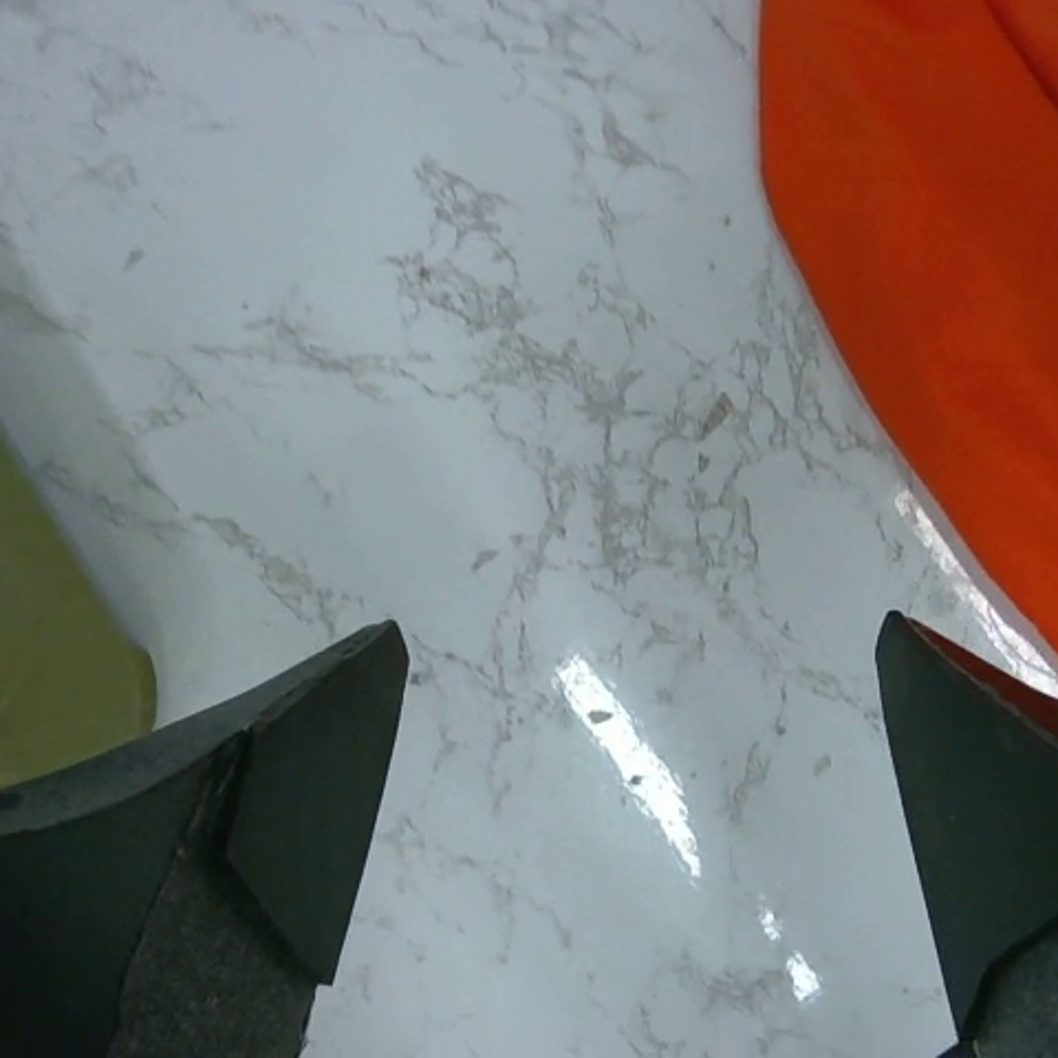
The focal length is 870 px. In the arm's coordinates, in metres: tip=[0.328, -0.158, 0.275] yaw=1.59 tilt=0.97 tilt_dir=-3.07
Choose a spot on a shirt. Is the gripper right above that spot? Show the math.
Shirt: pixel (1030, 331)
Where the gripper would land: (686, 621)
Error right in the image ≈ 0.148 m
Error up in the image ≈ 0.122 m
Image right, in the arm's axes = (cos(yaw), sin(yaw)) = (cos(1.59), sin(1.59)) = (-0.019, 1.000)
Image up, in the arm's axes = (-sin(yaw), cos(yaw)) = (-1.000, -0.019)
Move = error right × image right + error up × image up = 0.148 × (-0.019, 1.000) + 0.122 × (-1.000, -0.019) = (-0.125, 0.146) m
New position = tip + move = (0.328, -0.158) + (-0.125, 0.146) = (0.203, -0.012) m
Distance to move = √((-0.125)² + 0.146²) = 0.192 m
Lined up (within 0.02 m)? 0.192 ≥ 0.02, so no
